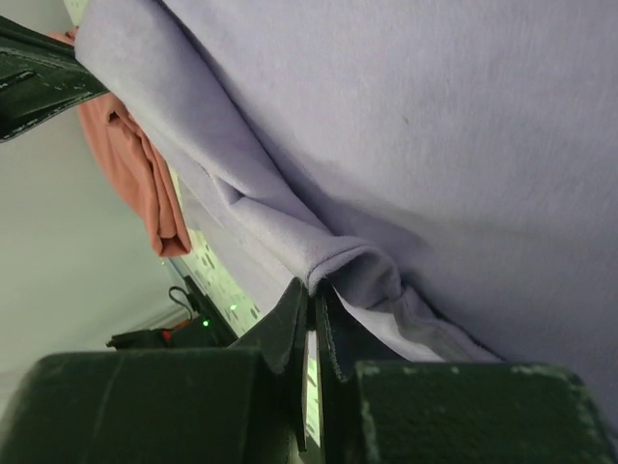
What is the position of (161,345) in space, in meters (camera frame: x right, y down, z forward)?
(-0.208, 0.144, 0.507)

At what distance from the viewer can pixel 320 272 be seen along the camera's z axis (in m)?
0.123

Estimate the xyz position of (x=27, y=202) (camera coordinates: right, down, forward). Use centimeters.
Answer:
(-44.7, -5.5, 58.0)

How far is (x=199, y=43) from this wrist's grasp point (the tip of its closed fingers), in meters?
0.126

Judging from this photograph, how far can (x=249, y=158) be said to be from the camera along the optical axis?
0.539 feet

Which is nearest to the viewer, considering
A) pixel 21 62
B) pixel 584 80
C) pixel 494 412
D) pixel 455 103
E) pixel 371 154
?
pixel 494 412

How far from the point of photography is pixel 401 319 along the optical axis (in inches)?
4.96

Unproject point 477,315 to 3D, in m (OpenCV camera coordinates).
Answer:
(0.050, 0.024, 0.117)

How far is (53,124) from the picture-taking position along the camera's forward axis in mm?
544

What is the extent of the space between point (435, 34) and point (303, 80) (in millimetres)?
58

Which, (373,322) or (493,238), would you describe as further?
(373,322)

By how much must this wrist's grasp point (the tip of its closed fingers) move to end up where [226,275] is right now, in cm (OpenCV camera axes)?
(-9.1, 2.0, 24.2)

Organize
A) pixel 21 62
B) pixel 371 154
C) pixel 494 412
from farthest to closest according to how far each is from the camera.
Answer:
pixel 21 62, pixel 371 154, pixel 494 412

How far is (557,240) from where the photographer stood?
8.5 centimetres

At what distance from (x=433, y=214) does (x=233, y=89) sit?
0.118 metres

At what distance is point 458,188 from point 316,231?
0.176 feet

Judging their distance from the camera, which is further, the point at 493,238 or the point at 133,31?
the point at 133,31

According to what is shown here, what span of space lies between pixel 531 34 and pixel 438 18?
0.85 inches

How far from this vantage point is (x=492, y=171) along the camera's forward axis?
0.297 ft

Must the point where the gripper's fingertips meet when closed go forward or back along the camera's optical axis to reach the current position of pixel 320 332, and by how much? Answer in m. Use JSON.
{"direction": "back", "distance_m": 0.058}

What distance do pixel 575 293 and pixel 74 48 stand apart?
0.254 metres

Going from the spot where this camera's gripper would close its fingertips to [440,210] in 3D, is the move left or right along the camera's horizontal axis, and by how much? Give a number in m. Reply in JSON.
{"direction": "right", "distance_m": 0.037}

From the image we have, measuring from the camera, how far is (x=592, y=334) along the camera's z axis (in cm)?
9.0

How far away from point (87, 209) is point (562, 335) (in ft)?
2.352

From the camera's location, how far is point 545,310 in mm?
97

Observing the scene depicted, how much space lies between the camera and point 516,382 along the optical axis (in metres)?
0.032
